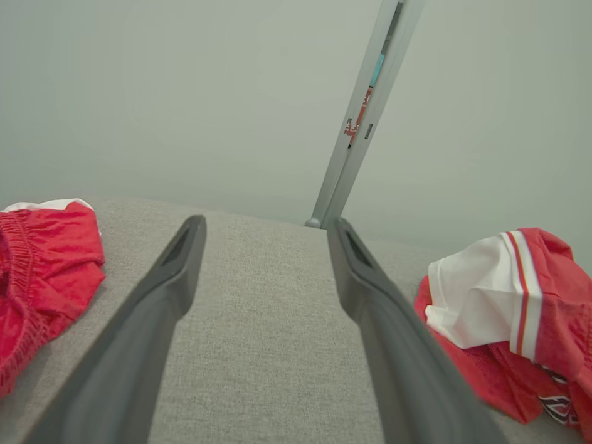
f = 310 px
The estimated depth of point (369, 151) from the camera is 72.6 cm.
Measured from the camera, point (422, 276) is 42.7 cm away.
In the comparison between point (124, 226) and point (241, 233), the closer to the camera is point (124, 226).
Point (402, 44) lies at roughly 62.7 cm from the camera.
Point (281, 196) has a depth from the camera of 74.8 cm.
